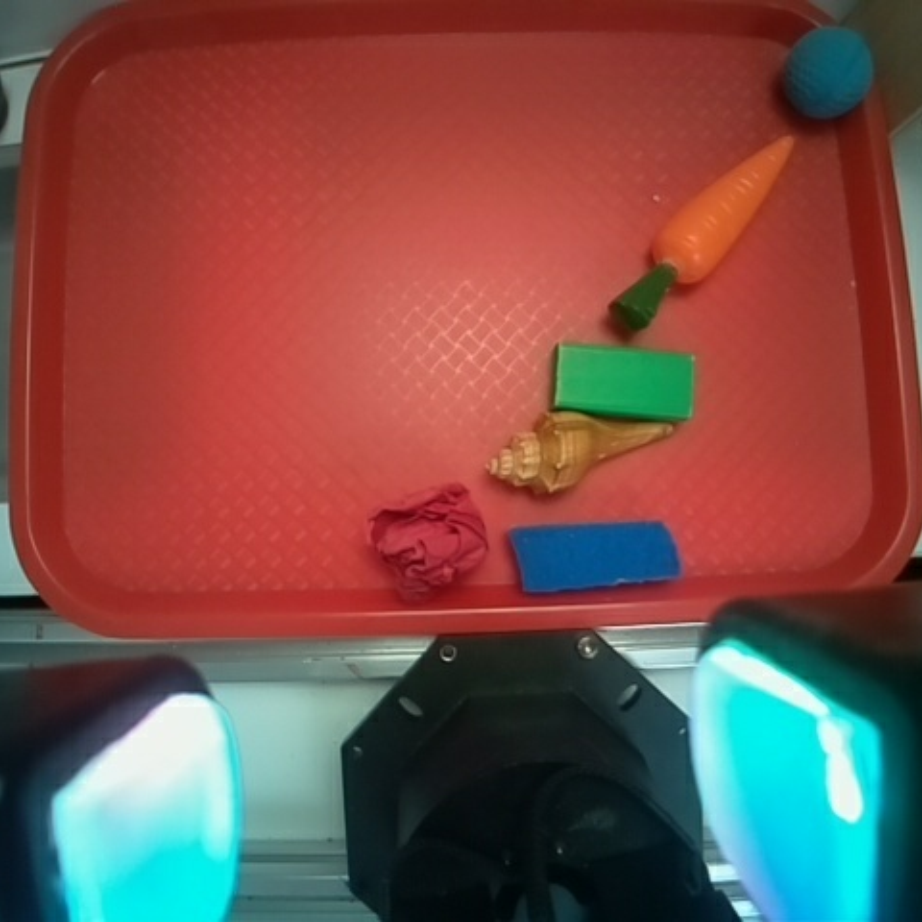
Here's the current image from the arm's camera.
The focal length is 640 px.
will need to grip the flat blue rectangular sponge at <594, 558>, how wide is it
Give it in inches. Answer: 1.1
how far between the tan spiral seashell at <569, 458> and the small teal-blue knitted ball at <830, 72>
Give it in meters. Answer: 0.209
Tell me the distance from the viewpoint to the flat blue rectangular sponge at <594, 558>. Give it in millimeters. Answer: 273
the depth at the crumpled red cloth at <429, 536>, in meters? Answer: 0.265
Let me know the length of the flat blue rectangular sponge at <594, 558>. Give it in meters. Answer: 0.073
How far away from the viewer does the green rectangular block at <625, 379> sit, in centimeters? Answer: 27.3
